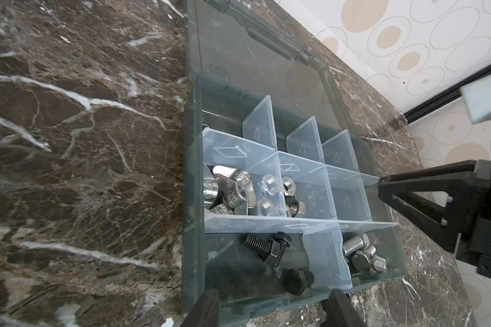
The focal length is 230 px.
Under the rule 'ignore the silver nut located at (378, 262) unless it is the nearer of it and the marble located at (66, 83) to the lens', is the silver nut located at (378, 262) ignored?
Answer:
Yes.
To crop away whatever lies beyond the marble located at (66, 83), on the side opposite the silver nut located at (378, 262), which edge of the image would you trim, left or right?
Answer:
Left.
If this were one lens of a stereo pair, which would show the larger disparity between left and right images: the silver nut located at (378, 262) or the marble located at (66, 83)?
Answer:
The marble.
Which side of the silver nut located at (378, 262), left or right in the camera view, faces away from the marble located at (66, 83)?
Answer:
Right.
